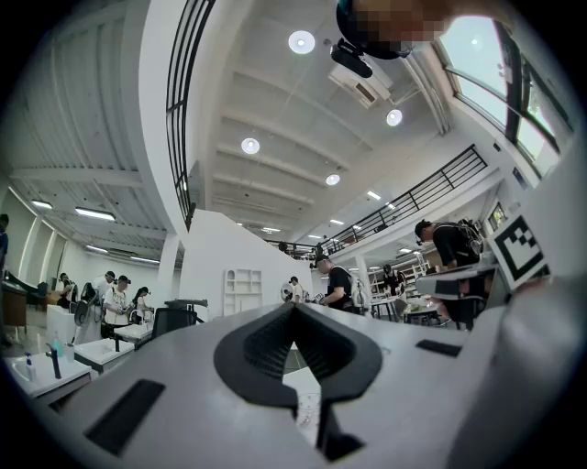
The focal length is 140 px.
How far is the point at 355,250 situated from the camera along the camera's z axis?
5.616 metres

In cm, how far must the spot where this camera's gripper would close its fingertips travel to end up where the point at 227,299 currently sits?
402.1

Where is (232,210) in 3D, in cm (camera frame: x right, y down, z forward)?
(-392.1, -152.3, 851.0)

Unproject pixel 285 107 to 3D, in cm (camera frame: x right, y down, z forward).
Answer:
(-24.3, -430.4, 374.2)

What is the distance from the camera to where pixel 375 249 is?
5086 mm

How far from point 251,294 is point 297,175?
587.7 centimetres

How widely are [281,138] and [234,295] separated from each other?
587.9 cm

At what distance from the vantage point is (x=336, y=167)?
638.9cm

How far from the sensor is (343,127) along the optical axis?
446.4 cm

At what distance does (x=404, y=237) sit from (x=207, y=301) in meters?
6.521

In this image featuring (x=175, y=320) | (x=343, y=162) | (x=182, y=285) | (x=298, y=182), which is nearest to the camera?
(x=175, y=320)

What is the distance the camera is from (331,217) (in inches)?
312.05

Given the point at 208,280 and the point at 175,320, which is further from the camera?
the point at 208,280

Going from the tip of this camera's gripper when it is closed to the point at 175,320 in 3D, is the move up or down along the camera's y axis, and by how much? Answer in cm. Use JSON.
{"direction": "down", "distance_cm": 96.1}

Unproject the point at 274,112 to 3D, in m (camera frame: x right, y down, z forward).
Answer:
(-0.629, -4.219, 3.863)

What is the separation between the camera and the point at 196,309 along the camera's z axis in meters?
1.952

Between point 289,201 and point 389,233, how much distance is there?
230.50 inches

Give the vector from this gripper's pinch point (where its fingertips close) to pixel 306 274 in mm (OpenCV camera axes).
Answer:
(531, 1533, 5109)

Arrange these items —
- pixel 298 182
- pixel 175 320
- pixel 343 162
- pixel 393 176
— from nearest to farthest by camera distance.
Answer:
pixel 175 320, pixel 393 176, pixel 343 162, pixel 298 182

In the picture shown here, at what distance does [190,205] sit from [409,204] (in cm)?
761.6

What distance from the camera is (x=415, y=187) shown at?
371.8 centimetres

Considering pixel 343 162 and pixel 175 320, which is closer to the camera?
pixel 175 320

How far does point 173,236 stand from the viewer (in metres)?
2.552

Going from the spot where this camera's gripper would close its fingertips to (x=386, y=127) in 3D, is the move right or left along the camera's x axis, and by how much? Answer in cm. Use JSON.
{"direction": "right", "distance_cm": 373.9}

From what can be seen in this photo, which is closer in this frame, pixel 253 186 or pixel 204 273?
pixel 204 273

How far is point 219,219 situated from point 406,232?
6.203 metres

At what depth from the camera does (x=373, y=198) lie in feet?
23.745
